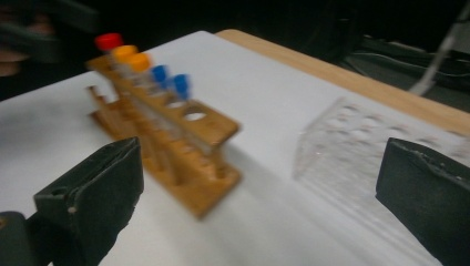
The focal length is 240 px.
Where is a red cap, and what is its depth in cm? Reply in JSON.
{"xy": [108, 41], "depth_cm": 25.8}
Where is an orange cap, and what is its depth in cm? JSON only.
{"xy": [139, 60], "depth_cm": 22.8}
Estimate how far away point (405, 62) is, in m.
1.66
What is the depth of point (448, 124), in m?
0.36
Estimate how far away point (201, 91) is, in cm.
41.1
